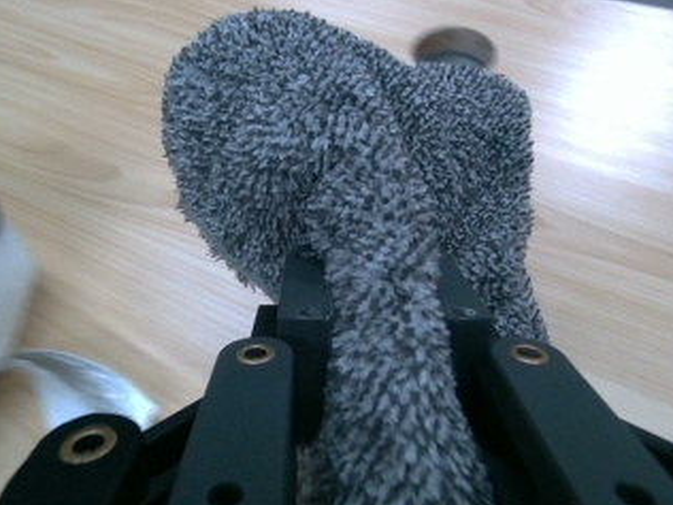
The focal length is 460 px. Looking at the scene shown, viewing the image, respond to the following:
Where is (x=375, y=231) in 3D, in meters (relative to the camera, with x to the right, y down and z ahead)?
(0.007, -0.004, 0.083)

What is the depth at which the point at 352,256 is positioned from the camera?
0.08m

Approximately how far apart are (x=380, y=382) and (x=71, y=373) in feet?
0.59

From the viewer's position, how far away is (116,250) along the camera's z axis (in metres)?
0.23

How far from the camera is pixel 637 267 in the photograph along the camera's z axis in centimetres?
20.3

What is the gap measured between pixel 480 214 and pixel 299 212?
0.06m

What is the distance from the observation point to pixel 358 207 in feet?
0.28

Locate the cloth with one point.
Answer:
[335, 126]

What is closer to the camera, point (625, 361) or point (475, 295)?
point (475, 295)

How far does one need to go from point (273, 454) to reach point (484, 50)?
0.951 feet

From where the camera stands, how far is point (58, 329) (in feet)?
0.68

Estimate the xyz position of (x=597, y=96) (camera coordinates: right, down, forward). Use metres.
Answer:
(0.143, -0.085, 0.255)

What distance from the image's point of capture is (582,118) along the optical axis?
24.8 centimetres

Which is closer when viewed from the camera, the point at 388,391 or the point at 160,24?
the point at 388,391

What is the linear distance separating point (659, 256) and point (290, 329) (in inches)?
7.77

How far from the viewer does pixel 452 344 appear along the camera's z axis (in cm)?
7.6

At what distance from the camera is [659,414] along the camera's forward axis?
173mm
